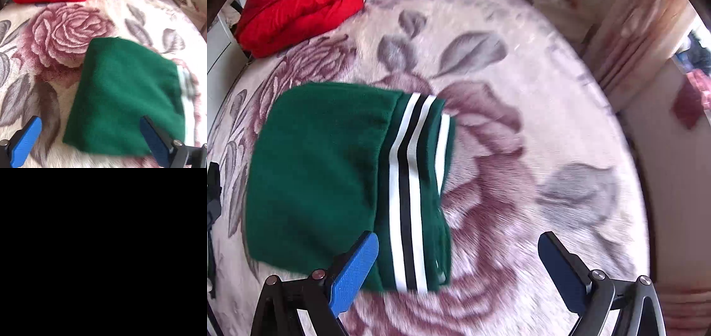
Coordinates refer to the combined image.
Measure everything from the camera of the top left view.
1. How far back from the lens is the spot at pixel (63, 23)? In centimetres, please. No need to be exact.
about 46 cm
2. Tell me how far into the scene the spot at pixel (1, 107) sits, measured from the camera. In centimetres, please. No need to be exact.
about 27 cm
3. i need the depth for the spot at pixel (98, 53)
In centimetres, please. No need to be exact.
about 28 cm
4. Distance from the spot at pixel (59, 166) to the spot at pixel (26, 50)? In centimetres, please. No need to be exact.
about 39 cm
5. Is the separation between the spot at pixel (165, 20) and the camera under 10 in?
no
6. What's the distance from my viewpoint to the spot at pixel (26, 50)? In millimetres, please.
about 376 mm
